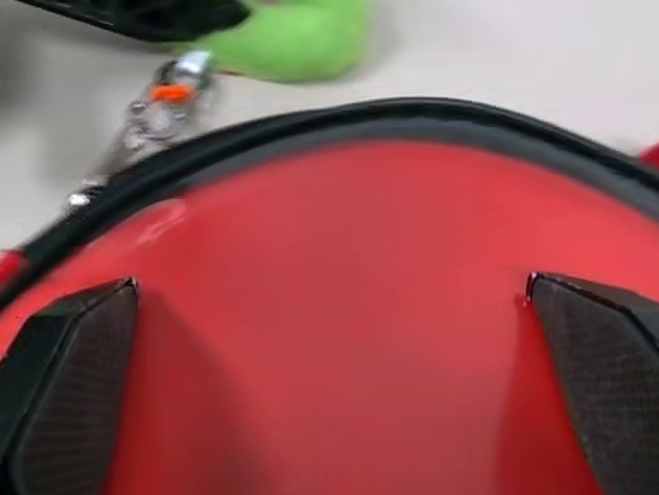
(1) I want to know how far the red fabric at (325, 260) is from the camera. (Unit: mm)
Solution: The camera is 111mm from the red fabric at (325, 260).
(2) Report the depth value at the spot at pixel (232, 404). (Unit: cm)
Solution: Its depth is about 9.5cm.
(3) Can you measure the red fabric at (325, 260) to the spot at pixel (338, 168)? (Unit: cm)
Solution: Approximately 2.1cm.
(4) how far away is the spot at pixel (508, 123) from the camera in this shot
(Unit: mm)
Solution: The spot at pixel (508, 123) sits about 141mm away.
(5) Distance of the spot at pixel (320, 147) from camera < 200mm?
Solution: Yes
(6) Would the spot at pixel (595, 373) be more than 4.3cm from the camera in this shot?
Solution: Yes
